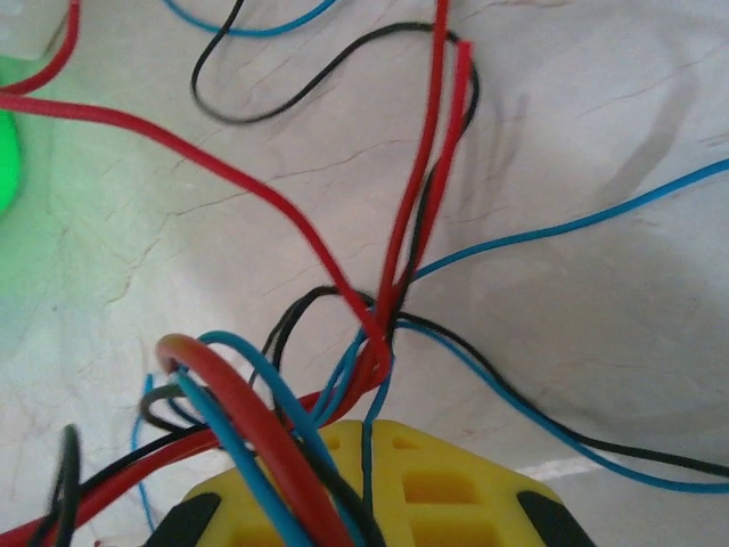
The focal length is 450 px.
What's the camera's distance to the spot at pixel <56, 74>, in inches? A rough figure will do.
=> 8 inches
Who's closer to the camera, the spot at pixel <296, 233> or the spot at pixel <415, 21>?
=> the spot at pixel <415, 21>
Check which of the spot at pixel <540, 39> and the spot at pixel <162, 116> is farther from the camera.
=> the spot at pixel <162, 116>
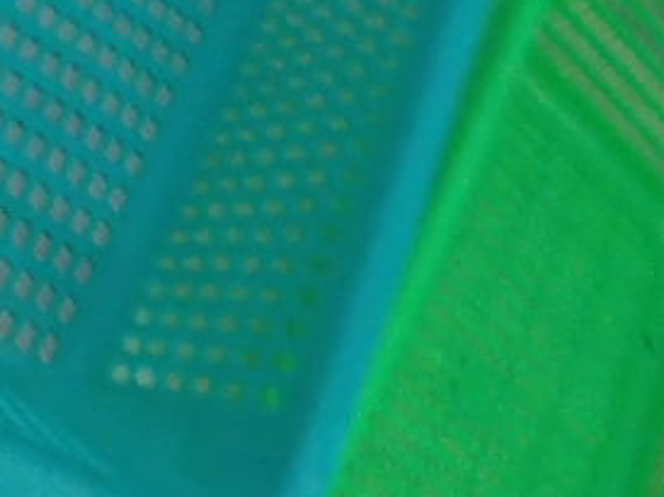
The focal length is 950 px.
What's the camera's distance to the spot at pixel <609, 379>, in inches? A rough figure will do.
=> 20 inches
Who's closer to the camera, the spot at pixel <267, 299> or the spot at pixel <265, 23>?
=> the spot at pixel <267, 299>
Check which of the spot at pixel <653, 192> and the spot at pixel <122, 153> is farther from the camera.
=> the spot at pixel <653, 192>
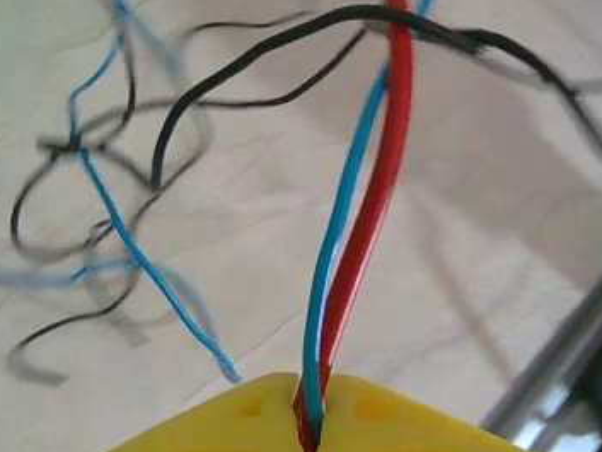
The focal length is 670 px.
What's the camera's distance to the spot at pixel <427, 65>, in inches? A rough figure will do.
=> 14 inches
Who's closer to the camera, the spot at pixel <531, 198> or the spot at pixel <203, 67>?
=> the spot at pixel <203, 67>
Check which of the spot at pixel <318, 372> and the spot at pixel <36, 345> is farther from the camera.
=> the spot at pixel <36, 345>
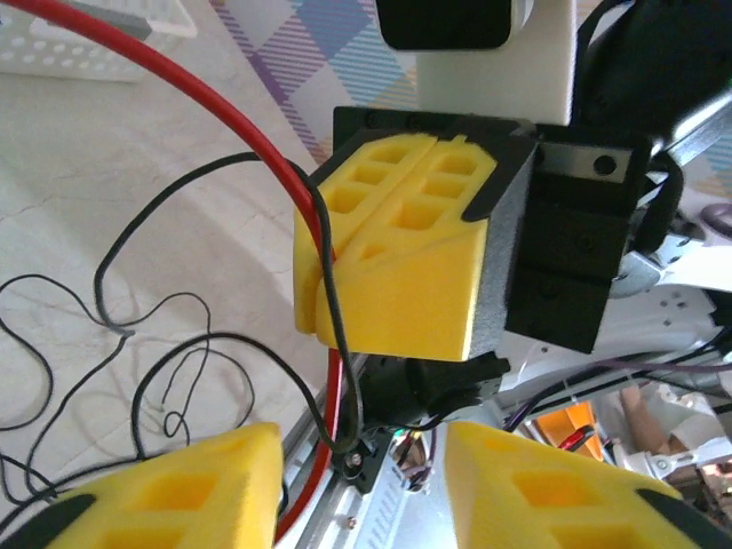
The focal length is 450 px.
What's the camera's distance to the spot at pixel <391, 193>, in inches? A rough figure will do.
=> 4 inches
Who's closer to the camera, the spot at pixel <180, 233> or the spot at pixel <272, 451>?
=> the spot at pixel <272, 451>
Check which of the spot at pixel <228, 181> and the spot at pixel <504, 470> is farther from the camera.
=> the spot at pixel <228, 181>
